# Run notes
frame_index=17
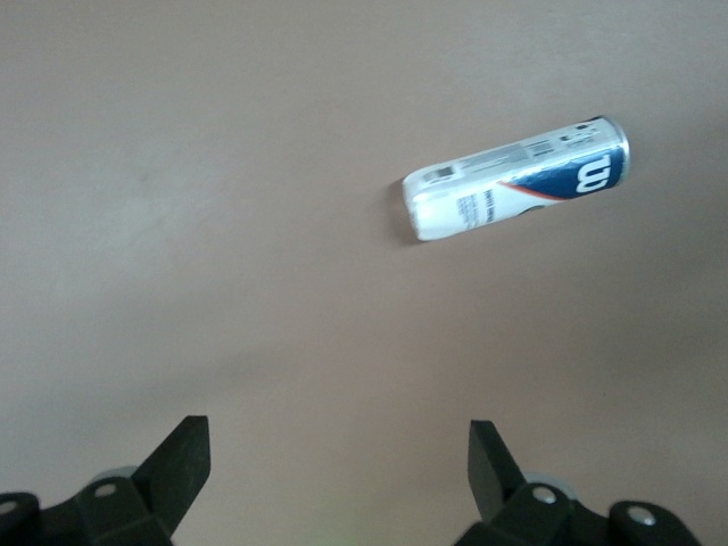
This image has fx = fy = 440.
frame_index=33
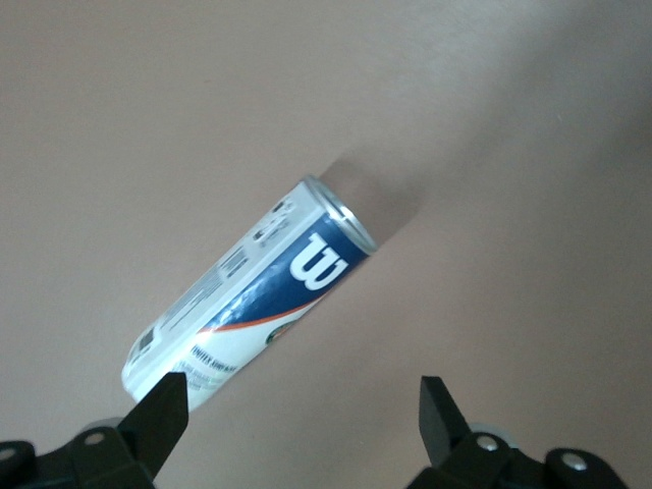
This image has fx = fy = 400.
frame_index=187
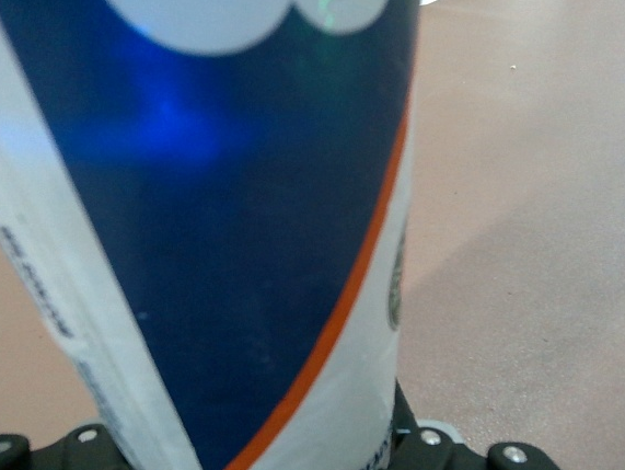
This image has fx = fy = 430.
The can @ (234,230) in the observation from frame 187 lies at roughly 2.1 inches from the camera.
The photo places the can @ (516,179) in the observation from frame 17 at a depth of 16.6 inches.
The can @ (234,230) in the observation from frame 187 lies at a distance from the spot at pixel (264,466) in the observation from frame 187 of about 1.9 inches.
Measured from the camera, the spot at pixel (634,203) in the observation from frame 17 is 19.8 inches away.
